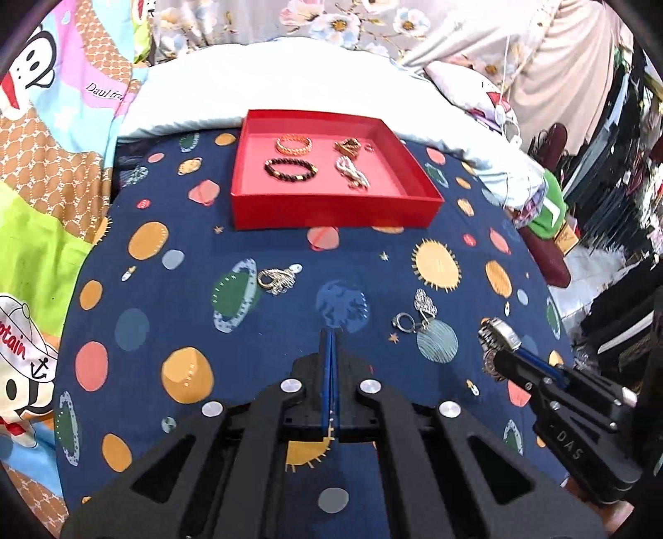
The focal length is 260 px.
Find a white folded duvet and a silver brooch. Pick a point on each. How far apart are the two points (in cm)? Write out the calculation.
White folded duvet: at (264, 79), depth ≈ 48.8 cm
Silver brooch: at (276, 280), depth ≈ 23.5 cm
Gap in the image plane ≈ 49.6 cm
Depth gap = 48.8 - 23.5 = 25.3 cm
Distance = sqrt(gap in the image plane^2 + depth gap^2) = sqrt(49.6^2 + 25.3^2) = 55.7 cm
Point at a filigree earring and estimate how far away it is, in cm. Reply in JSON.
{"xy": [425, 305], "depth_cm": 25.3}
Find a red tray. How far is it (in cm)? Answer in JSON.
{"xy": [331, 212], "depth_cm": 26.4}
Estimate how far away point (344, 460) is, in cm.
15.7
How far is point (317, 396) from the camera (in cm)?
7.7
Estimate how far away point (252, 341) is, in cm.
19.9
